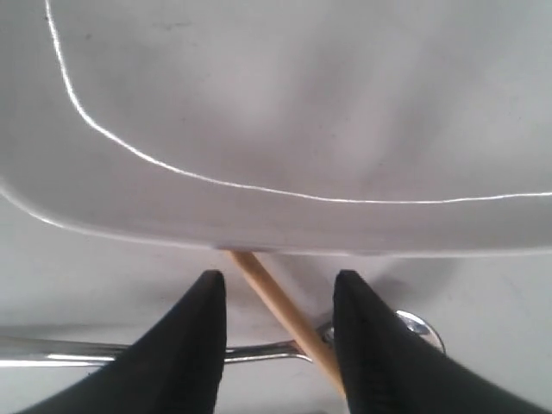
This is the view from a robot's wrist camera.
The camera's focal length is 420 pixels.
The wooden chopstick at column 289, row 317 is at a depth of 14.5 centimeters.
The estimated distance from the wooden chopstick at column 289, row 317 to the spot at pixel column 467, row 77 is 10.8 centimeters.
The distance between the lens and the white square plate at column 302, row 103 is 15.1 centimeters.
